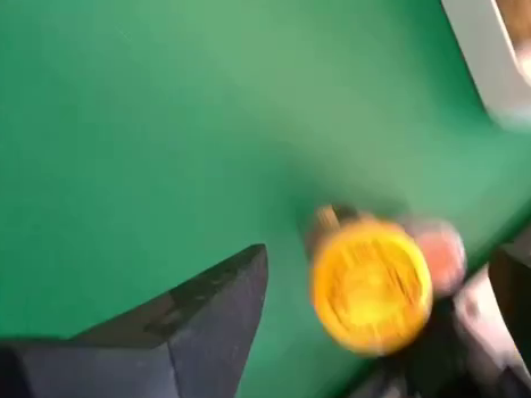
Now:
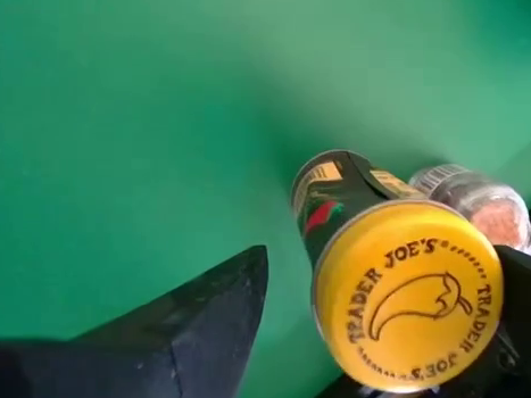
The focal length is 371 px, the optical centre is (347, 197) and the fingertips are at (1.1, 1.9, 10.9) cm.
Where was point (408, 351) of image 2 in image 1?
[369, 319]
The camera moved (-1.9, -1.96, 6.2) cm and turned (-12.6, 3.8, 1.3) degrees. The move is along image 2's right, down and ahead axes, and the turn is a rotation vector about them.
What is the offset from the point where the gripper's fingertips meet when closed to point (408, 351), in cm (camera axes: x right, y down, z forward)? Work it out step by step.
Same point in image 1: (369, 319)
Lens distortion: small
Without the rotation = (369, 319) rotated by (12.6, -3.8, -1.3) degrees = (346, 233)
Parallax in y = 233 − 351 = -118 px
Pixels from centre = 233 − 197 = 36 px
Depth = (focal length × move down − pixels from centre × move ahead) ÷ parallax = (371 × (-1.96) − 36 × 6.2) ÷ (-118) = (-727.16 − 223.2) ÷ (-118) = -950.36 ÷ (-118) = 8.1 cm
Right of the camera = (x − centre x) × depth ÷ focal length = (408 − 347) × 8.1 ÷ 371 = 1.3 cm
Down from the camera = (y − centre y) × depth ÷ focal length = (351 − 197) × 8.1 ÷ 371 = 3.4 cm
From the fingertips = (right, down, depth) − fingertips = (1.3, 3.4, 8.1) − (1.1, 1.9, 10.9) = (0.2, 1.5, -2.8) cm
Would the fingertips close on that exact spot? maybe
